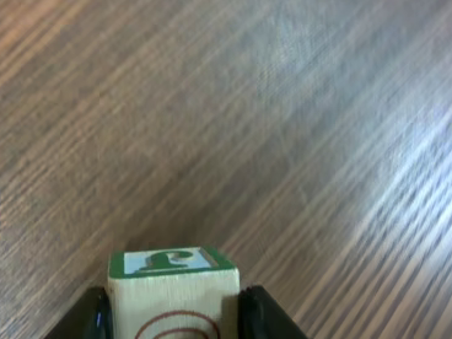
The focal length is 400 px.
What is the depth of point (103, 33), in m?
0.12
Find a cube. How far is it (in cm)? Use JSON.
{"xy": [173, 288], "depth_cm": 8.5}
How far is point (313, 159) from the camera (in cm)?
13.7
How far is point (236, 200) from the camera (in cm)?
13.0
